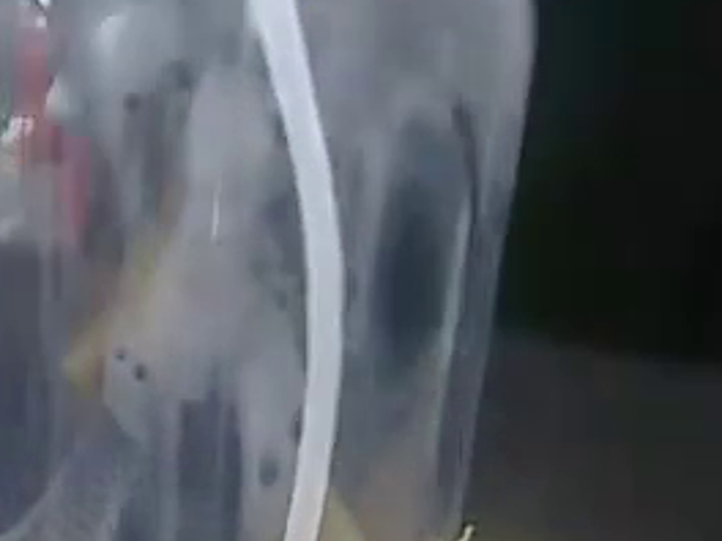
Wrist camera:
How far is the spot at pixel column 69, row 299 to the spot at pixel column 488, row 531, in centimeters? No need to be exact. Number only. 32
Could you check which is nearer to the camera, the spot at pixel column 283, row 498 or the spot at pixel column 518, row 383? spot at pixel column 283, row 498
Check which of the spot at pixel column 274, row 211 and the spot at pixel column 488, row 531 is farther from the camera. spot at pixel column 488, row 531
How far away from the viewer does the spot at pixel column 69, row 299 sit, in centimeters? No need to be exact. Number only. 9
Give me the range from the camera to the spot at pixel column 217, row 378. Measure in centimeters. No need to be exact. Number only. 9
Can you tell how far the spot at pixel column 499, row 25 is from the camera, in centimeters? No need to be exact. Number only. 10
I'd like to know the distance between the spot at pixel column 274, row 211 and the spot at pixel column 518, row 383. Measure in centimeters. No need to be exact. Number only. 38
